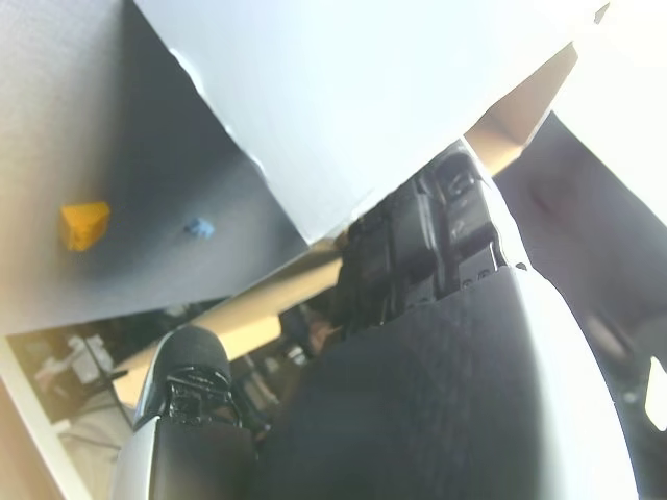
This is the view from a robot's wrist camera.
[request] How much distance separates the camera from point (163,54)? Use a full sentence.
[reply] In this image, the depth of point (163,54) is roughly 21.0 centimeters.
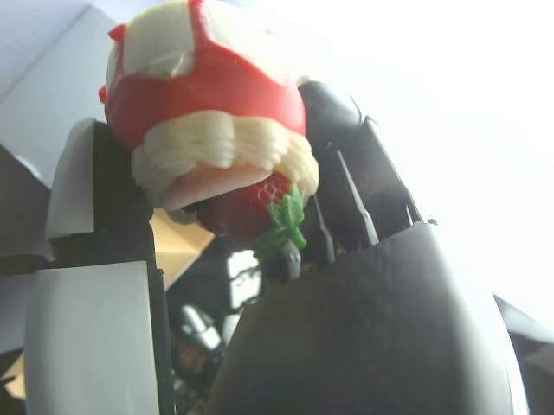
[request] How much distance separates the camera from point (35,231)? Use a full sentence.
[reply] In this image, the depth of point (35,231) is roughly 35.5 centimeters.
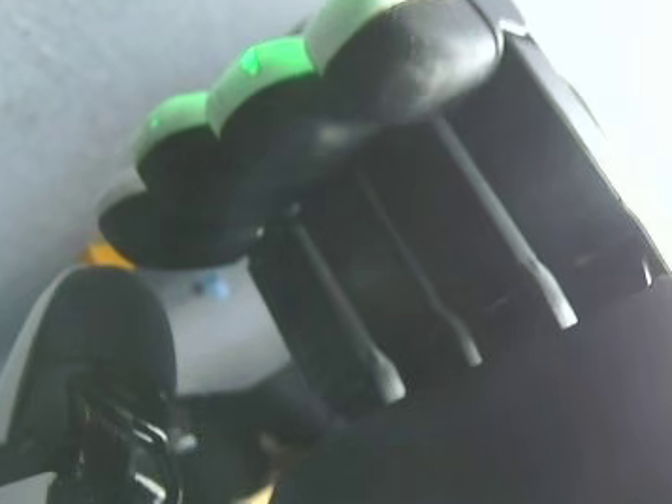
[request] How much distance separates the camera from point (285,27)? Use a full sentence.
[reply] In this image, the depth of point (285,27) is roughly 28.2 centimeters.
